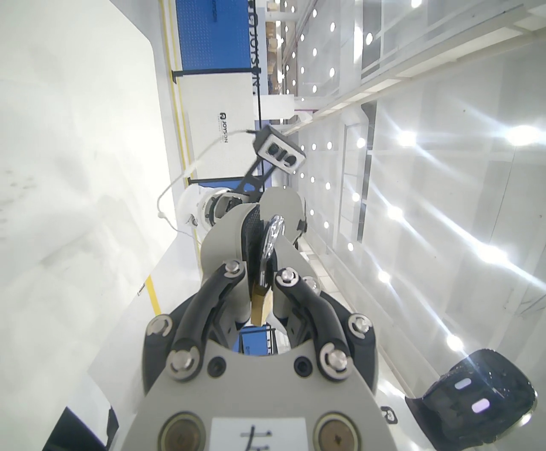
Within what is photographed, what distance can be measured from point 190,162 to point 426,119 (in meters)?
7.512

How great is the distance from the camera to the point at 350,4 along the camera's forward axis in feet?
23.539

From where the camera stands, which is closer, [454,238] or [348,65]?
[454,238]

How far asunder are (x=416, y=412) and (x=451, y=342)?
29.112ft

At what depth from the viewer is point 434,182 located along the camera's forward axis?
6.364 meters

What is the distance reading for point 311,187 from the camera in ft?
40.728

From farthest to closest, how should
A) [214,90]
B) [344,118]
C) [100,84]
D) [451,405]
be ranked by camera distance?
[344,118]
[214,90]
[451,405]
[100,84]

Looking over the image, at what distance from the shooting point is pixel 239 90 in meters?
2.656

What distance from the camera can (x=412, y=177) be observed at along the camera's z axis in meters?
7.000

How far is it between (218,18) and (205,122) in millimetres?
1218

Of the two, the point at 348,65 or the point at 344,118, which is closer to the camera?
the point at 348,65

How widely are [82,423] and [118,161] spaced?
2.686 ft

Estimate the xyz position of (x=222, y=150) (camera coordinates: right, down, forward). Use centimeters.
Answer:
(-61.8, -108.8, 292.3)

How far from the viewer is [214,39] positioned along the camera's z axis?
2425 mm

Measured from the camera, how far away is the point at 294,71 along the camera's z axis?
10.839 meters

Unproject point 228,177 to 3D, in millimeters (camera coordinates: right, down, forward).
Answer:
(-547, -717, 3061)

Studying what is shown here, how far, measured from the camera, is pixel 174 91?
8.600ft
